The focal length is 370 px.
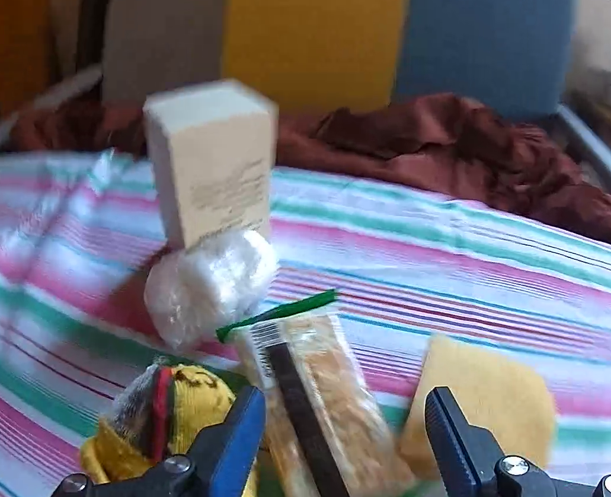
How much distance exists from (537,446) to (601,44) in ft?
3.91

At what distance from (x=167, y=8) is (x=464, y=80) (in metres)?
0.69

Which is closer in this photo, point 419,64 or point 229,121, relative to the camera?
point 229,121

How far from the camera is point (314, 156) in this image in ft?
1.02

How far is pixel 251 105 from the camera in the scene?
15.8cm

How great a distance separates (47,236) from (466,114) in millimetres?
450

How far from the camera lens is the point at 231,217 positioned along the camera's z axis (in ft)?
0.58

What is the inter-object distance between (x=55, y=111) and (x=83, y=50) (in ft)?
1.91

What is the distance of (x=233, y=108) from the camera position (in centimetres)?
15.7

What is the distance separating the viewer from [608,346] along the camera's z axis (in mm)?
177

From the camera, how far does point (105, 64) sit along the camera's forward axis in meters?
0.78

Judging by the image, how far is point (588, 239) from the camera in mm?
270

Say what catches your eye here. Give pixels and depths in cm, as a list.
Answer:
- white bag (210, 292): 16.1 cm
- yellow sponge (488, 405): 15.3 cm
- white box (213, 162): 15.0 cm
- yellow knit roll (168, 417): 10.3 cm

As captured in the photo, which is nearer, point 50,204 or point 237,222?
point 237,222

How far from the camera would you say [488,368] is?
0.17 meters

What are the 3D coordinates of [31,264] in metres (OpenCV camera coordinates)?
(-0.199, 0.003, 0.209)

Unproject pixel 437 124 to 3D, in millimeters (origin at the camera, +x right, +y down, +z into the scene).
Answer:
(151, -151, 396)

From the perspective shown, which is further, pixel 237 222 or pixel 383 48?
pixel 383 48
